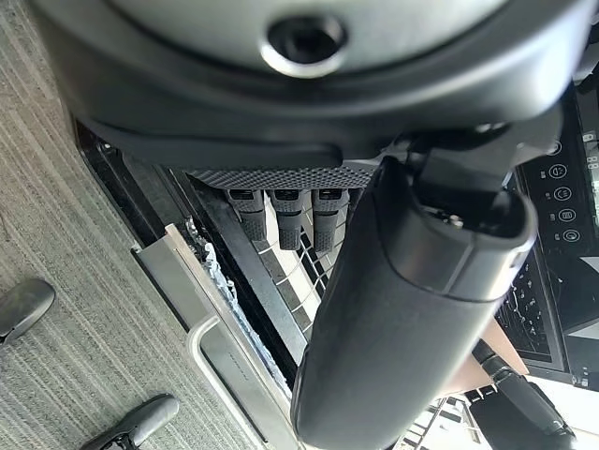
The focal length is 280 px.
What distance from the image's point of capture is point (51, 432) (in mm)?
547

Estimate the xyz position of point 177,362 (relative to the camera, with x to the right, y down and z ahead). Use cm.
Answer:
(-32.4, 29.9, 67.7)

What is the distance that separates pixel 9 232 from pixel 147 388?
1.363 ft

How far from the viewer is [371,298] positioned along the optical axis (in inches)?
2.48

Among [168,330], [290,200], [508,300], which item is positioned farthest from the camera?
[168,330]

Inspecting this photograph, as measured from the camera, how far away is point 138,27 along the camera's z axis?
0.134 ft

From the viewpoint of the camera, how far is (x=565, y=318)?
382 mm

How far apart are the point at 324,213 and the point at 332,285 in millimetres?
84

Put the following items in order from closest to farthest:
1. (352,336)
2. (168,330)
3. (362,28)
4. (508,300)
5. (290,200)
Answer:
1. (362,28)
2. (352,336)
3. (290,200)
4. (508,300)
5. (168,330)

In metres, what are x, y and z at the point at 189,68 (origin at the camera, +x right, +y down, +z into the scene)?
(-0.019, -0.026, 0.045)

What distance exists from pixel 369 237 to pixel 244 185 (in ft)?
0.182

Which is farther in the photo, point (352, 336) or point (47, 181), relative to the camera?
point (47, 181)

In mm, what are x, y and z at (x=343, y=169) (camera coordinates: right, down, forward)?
(10, -22, 91)

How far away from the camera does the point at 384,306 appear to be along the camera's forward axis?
0.204 ft

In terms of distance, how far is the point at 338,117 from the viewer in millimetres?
51

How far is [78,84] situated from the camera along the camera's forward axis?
50 mm

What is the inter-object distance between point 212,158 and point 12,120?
742mm

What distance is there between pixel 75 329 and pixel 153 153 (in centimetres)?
71.2

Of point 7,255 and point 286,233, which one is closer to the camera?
point 286,233

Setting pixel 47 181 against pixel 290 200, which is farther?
pixel 47 181

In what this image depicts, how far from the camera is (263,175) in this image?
0.092 meters

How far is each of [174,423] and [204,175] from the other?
79.3 cm

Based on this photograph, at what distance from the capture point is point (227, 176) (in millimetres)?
93
